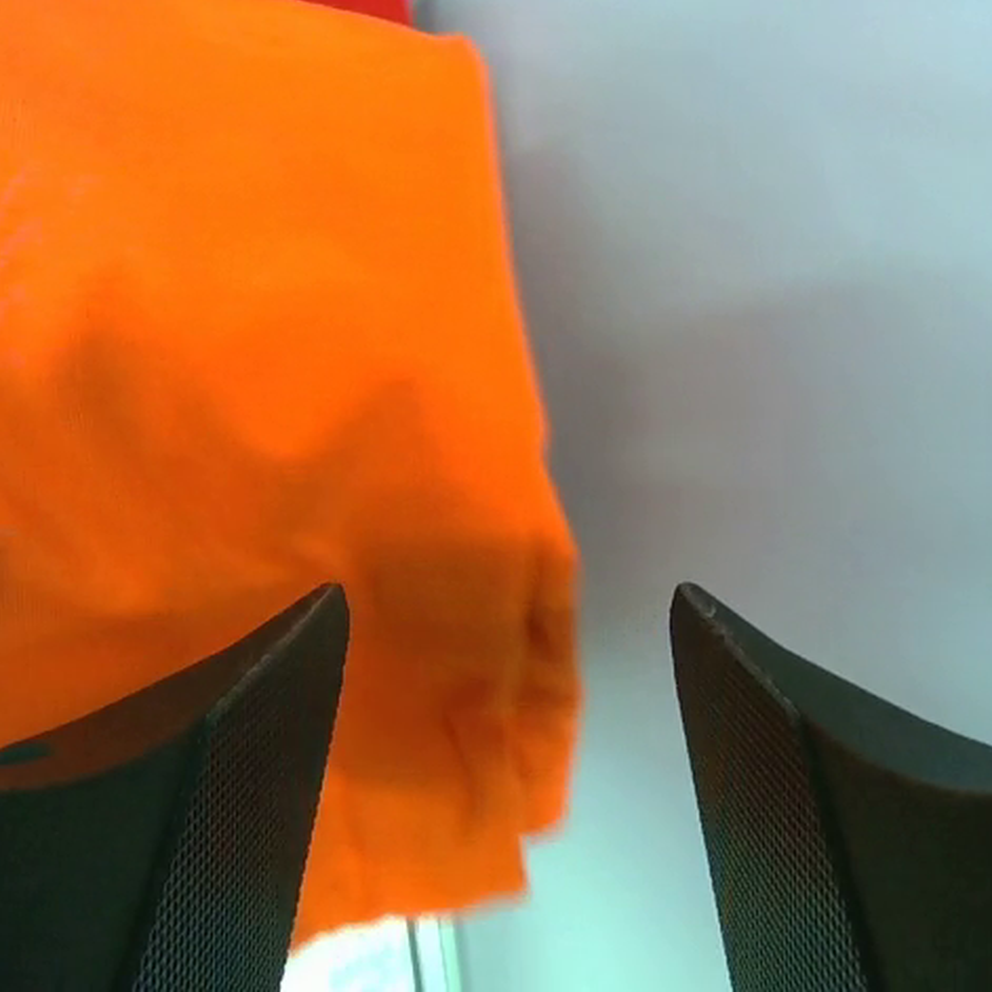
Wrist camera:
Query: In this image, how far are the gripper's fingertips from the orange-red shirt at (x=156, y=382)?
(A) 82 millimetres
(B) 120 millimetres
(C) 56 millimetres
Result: (A)
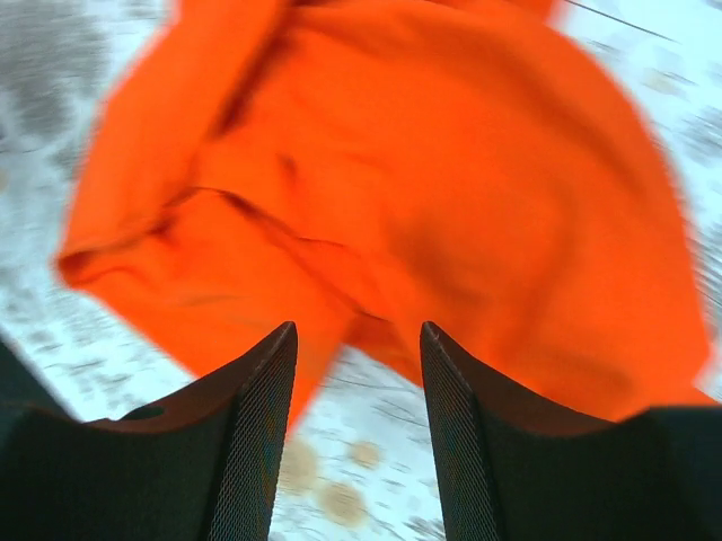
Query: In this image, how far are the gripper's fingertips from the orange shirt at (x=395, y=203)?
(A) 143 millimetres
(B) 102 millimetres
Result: (B)
